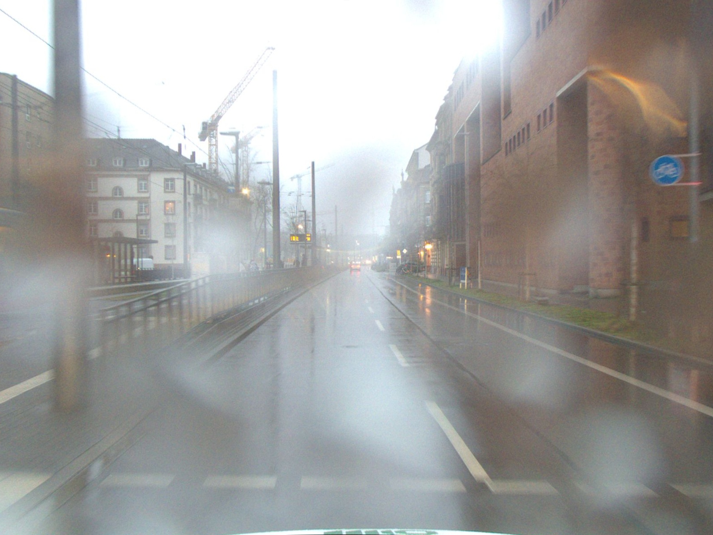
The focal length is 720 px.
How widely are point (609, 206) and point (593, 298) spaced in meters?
3.47

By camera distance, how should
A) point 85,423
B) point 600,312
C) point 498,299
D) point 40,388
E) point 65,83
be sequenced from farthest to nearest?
point 498,299, point 600,312, point 40,388, point 65,83, point 85,423

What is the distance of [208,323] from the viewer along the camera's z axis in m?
14.5

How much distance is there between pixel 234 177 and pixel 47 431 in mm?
13512

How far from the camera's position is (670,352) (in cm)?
1330

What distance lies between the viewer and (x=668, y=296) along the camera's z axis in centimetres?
1501

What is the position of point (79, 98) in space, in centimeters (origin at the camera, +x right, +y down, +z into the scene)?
(-283, -164, 727)

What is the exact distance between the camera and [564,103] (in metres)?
32.5

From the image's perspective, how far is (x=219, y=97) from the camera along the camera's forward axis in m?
19.2

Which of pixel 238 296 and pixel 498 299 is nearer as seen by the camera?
pixel 238 296

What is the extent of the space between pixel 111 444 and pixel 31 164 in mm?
76891

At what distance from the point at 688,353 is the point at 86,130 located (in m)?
10.9

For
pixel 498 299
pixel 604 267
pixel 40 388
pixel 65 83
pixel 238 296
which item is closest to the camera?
pixel 65 83

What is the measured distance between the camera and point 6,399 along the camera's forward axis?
7908 millimetres

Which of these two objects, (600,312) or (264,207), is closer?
(264,207)

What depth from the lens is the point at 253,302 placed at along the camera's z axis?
20630 mm

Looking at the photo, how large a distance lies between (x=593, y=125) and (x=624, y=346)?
1519cm

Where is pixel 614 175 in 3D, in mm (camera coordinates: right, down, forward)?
(9996, -3403, 28046)

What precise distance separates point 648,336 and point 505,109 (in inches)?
1224

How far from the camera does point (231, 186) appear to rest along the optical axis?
769 inches

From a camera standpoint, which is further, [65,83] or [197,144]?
[197,144]

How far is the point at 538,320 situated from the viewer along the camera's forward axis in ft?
85.9

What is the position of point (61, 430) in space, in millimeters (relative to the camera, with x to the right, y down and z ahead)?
(-2782, 1466, 6737)
